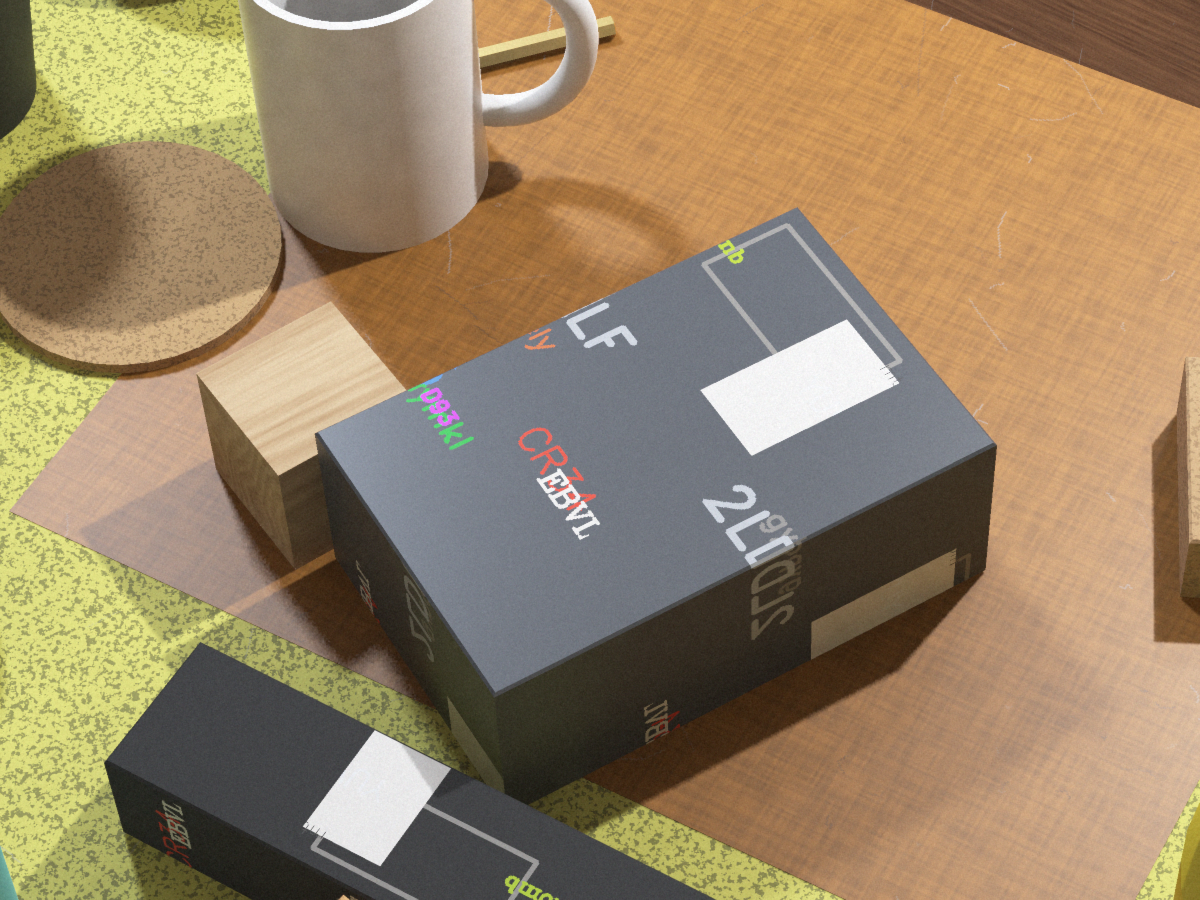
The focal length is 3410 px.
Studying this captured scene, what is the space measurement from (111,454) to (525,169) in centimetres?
16.4

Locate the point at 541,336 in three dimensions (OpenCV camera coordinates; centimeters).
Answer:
(-1.6, -3.2, 95.5)

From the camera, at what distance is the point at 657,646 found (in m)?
0.908

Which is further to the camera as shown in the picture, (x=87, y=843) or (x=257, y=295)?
(x=257, y=295)

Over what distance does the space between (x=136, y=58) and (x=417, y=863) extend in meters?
0.345

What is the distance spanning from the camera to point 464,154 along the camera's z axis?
1.044 m

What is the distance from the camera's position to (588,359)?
3.114 ft

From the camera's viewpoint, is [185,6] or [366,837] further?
[185,6]

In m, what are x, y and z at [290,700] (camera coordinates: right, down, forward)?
(-0.083, 0.067, 0.912)

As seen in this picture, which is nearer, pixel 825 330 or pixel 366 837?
pixel 366 837

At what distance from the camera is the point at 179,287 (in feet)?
3.426

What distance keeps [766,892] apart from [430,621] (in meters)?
0.116

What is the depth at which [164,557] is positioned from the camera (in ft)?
3.239

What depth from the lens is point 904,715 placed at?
945 millimetres

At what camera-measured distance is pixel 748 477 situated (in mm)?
922

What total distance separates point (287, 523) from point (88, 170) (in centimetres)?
17.1

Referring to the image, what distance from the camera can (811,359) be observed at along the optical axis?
94.6cm
